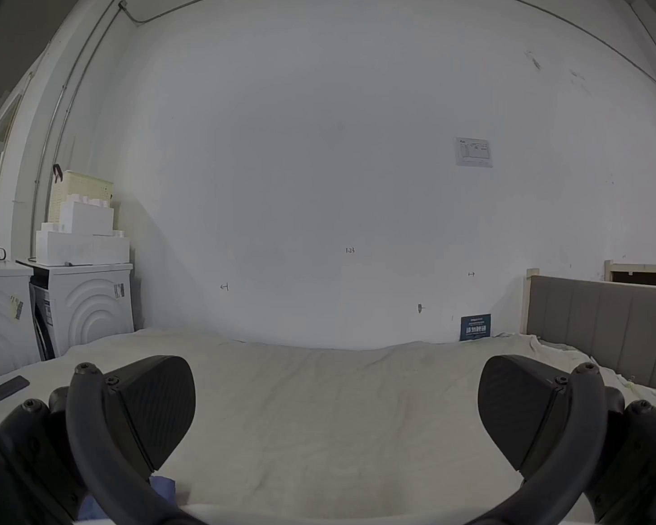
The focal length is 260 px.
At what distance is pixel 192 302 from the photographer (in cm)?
128.9

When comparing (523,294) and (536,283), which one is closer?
(536,283)

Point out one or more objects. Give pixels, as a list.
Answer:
- dark phone (9, 388)

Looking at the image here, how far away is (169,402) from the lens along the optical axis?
0.229 feet

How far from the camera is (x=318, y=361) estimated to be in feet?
3.290

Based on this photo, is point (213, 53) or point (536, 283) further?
point (213, 53)

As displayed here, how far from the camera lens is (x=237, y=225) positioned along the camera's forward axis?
124.9 centimetres

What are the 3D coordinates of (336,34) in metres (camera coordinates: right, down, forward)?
(0.043, -1.397, 1.150)

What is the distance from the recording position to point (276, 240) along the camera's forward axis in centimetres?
123.3

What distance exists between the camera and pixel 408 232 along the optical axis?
3.848ft

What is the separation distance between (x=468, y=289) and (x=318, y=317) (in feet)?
2.472

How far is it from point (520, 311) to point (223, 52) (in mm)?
2428

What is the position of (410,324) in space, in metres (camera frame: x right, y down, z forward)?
(0.400, 0.311, 1.187)

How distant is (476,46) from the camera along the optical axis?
3.498 feet

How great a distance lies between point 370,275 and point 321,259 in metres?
0.243

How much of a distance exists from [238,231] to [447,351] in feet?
3.766

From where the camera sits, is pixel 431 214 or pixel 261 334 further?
pixel 261 334

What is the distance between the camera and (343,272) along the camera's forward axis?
1208 millimetres
